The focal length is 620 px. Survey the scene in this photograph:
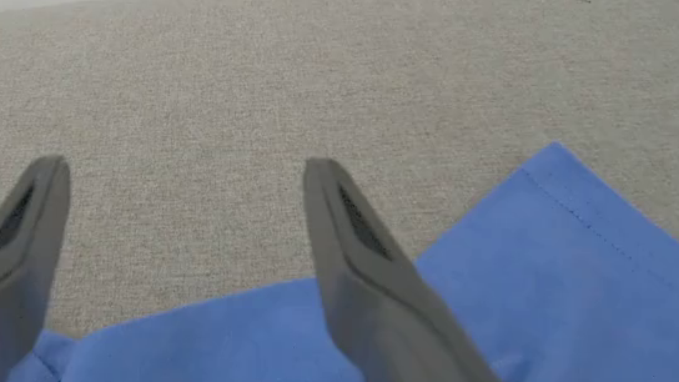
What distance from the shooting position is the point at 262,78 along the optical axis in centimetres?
33.5

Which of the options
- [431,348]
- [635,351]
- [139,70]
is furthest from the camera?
[139,70]

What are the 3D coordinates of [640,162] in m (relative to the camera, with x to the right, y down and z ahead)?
(0.127, -0.014, 0.303)

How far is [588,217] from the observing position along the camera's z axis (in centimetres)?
26.9

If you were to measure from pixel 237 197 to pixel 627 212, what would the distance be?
0.152 m

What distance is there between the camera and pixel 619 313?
0.783 ft

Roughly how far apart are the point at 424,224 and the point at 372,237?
17.0 cm

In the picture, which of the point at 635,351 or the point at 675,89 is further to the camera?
the point at 675,89

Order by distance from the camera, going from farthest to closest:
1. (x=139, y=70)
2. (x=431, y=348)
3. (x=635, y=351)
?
(x=139, y=70), (x=635, y=351), (x=431, y=348)

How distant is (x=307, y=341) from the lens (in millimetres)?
212

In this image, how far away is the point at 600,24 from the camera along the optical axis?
0.391 meters

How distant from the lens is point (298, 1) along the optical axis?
41.3 centimetres

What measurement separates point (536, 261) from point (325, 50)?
166mm

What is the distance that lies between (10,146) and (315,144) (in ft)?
0.497

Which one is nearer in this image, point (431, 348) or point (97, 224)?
point (431, 348)

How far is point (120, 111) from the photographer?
308 mm

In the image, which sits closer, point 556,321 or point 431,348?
point 431,348

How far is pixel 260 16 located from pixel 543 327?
0.251 meters

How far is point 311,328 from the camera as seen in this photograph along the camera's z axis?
0.214 metres

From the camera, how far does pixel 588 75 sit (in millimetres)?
351

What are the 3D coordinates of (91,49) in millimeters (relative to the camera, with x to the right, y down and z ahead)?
(-151, -86, 354)

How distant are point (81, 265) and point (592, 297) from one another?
18.6 cm

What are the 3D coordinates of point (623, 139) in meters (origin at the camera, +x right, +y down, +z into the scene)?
(0.125, -0.025, 0.314)
